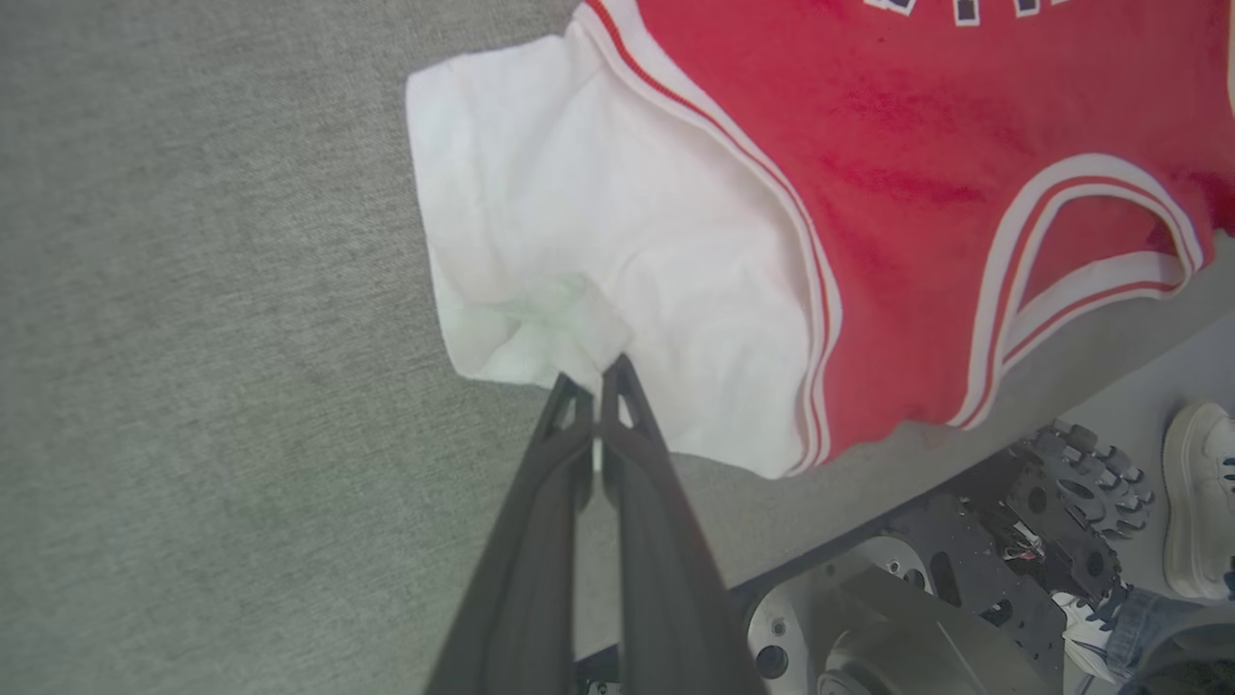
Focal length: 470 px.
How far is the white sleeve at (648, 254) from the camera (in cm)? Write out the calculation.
True size ~ 10.4 cm
Endpoints: (435, 292), (792, 230)
Apparent size = sqrt((792 - 435)**2 + (292 - 230)**2) = 362 px
Distance from the camera = focal length * true size / apparent size = 470 * 10.4 / 362 = 13.5 cm
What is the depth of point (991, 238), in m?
0.159
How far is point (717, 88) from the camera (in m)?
0.137
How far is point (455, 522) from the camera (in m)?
0.135
